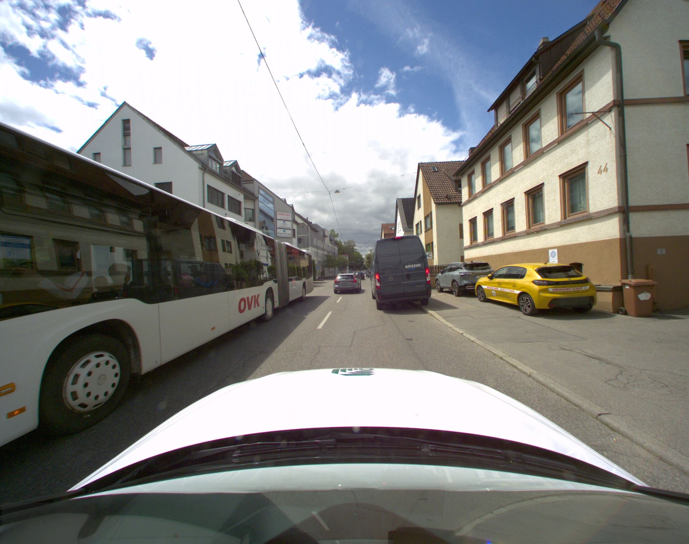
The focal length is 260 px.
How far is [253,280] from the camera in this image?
28.7 feet

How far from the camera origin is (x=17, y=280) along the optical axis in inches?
83.9

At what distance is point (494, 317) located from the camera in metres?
7.37

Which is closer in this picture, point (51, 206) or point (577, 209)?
point (51, 206)

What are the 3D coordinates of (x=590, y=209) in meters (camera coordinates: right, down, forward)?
(7.33, -1.82, 7.84)

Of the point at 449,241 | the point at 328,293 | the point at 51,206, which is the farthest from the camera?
the point at 449,241

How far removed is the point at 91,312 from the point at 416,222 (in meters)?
30.8

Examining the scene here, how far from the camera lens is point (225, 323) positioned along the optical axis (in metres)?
5.50

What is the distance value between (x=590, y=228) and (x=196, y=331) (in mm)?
10822

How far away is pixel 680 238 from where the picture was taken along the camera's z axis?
22.7ft

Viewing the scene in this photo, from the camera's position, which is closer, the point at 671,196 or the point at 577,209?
the point at 671,196

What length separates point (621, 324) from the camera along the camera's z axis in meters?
5.88

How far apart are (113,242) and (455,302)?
1005 cm

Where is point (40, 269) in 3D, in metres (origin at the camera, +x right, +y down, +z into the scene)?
(-2.73, -0.01, 2.28)

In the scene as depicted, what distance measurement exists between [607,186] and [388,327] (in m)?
7.36

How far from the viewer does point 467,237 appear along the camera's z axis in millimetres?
16673

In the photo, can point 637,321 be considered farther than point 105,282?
Yes

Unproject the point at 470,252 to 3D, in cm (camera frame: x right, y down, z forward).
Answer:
(766, -114, 1636)

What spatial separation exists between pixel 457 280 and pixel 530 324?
5.51 metres

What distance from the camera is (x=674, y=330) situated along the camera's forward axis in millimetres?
5137

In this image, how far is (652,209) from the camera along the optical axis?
23.0ft

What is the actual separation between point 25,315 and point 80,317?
0.43 m

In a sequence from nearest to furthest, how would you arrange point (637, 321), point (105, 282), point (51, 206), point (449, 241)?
point (51, 206), point (105, 282), point (637, 321), point (449, 241)
